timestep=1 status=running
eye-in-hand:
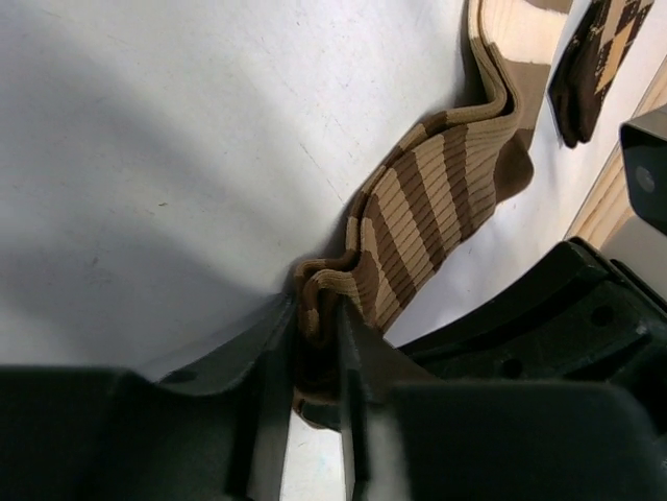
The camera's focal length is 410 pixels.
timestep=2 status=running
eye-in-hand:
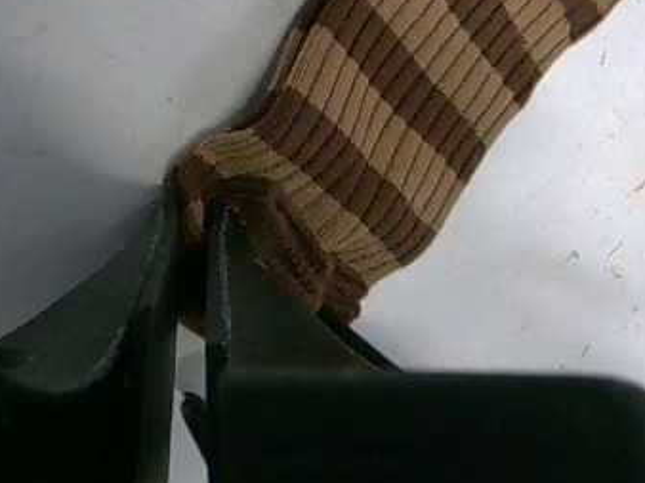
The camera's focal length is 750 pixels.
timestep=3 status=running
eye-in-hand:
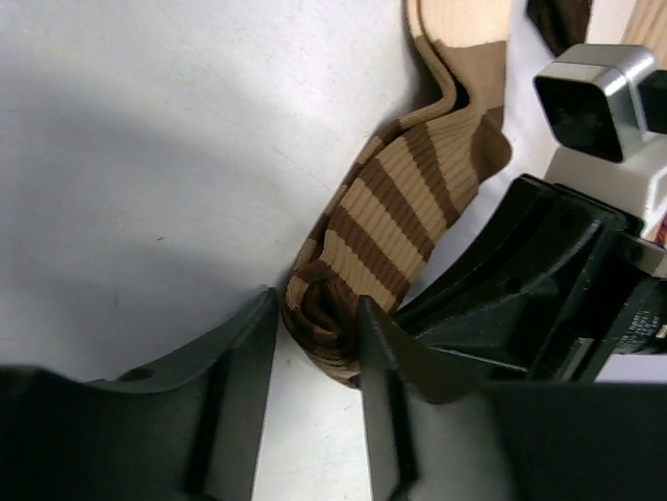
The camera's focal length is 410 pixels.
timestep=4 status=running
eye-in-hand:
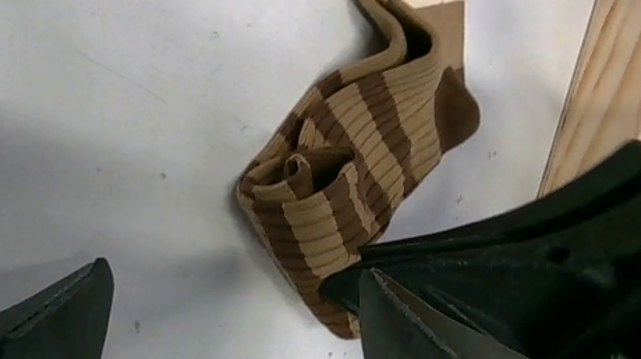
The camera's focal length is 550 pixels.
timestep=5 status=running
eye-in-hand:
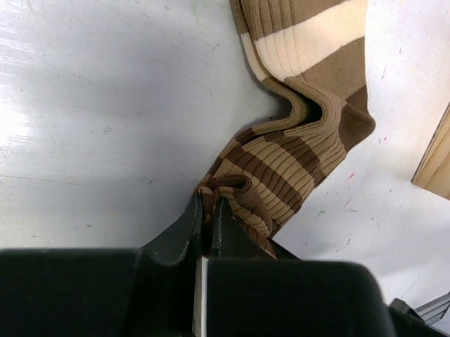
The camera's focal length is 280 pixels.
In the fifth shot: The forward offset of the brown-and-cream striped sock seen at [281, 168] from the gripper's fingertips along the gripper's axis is 1.5 cm.
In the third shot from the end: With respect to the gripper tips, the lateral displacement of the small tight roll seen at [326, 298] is 0.4 cm to the right.
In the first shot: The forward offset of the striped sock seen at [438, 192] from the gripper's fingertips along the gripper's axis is 5.8 cm.
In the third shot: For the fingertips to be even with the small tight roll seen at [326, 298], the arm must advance 0.7 cm.
